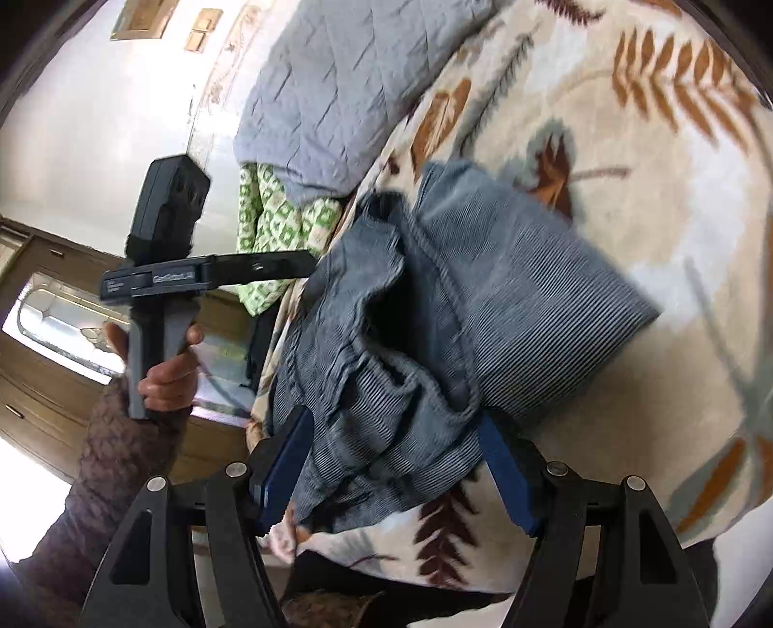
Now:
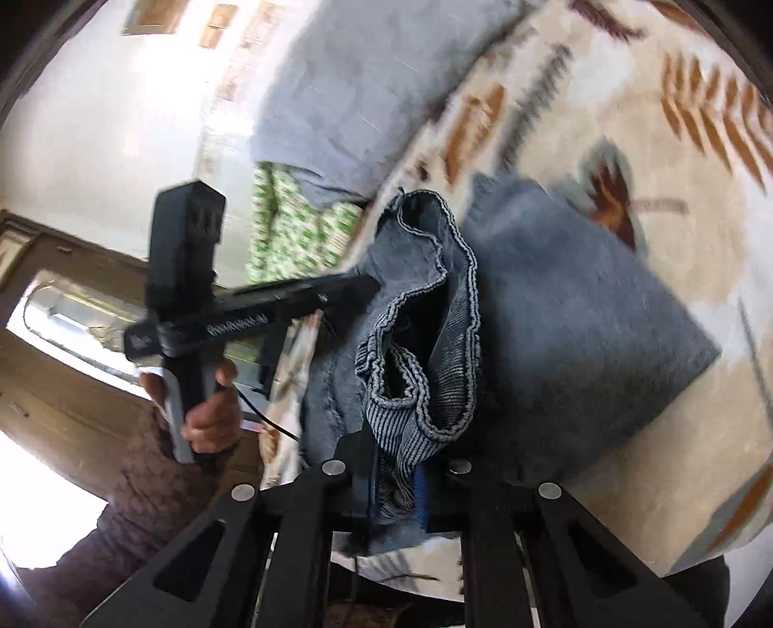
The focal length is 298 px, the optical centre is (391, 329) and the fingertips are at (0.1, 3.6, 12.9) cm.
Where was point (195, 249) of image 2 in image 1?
[177, 216]
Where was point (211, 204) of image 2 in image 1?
[196, 180]
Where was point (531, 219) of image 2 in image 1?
[468, 200]
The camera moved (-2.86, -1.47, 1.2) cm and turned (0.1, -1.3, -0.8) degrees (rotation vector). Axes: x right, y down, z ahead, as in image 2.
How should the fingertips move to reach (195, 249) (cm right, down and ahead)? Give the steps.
Same point in image 1: (177, 216)
Lens distortion: too large to triangulate
Depth ~ 15.7 cm
Right of the camera ~ -12.6 cm
Down from the camera ~ -5.2 cm
Offset = (right, down, depth) - fingertips = (-12.6, -5.2, 15.7) - (0.1, 3.6, 12.9) = (-12.7, -8.8, 2.8) cm
If I closed now, would that point be between the fingertips? no
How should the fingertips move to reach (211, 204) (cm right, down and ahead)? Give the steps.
Same point in image 1: (196, 180)
Lens distortion: too large to triangulate
Depth ~ 17.2 cm
Right of the camera ~ -13.0 cm
Down from the camera ~ -9.1 cm
Offset = (right, down, depth) - fingertips = (-13.0, -9.1, 17.2) - (0.1, 3.6, 12.9) = (-13.1, -12.7, 4.3) cm
If I closed now, would that point be between the fingertips? no
